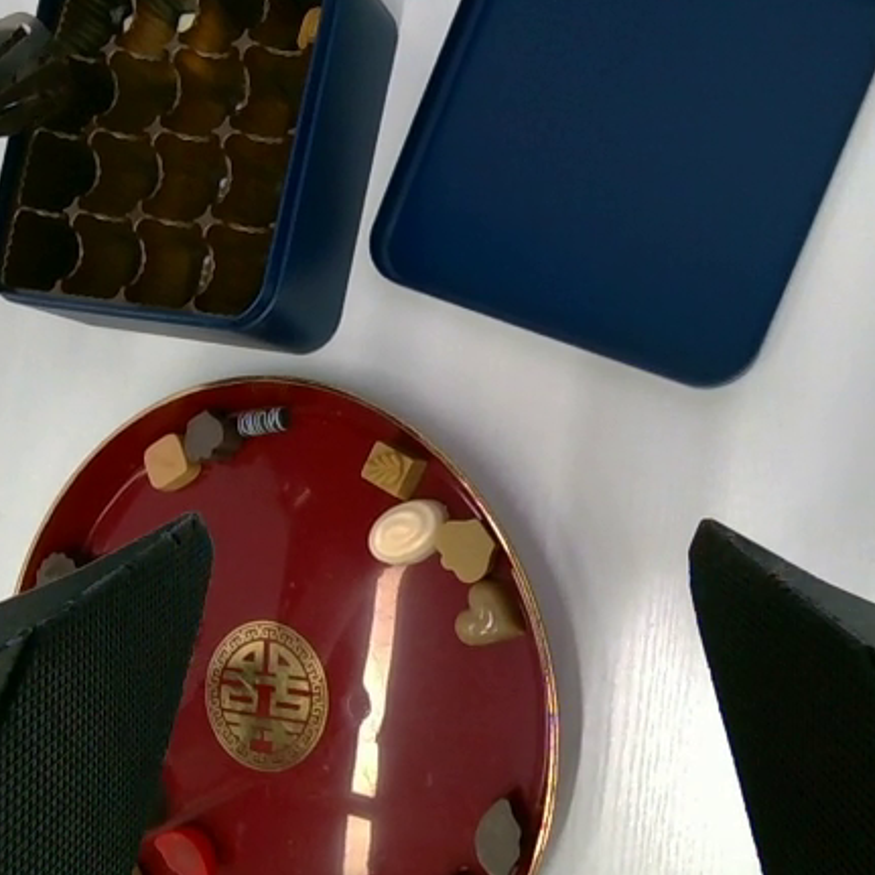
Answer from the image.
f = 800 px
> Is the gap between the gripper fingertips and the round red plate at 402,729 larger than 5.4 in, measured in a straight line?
yes
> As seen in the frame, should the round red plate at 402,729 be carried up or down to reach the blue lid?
up
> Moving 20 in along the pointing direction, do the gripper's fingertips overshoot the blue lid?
yes
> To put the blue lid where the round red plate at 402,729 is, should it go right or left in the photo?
left
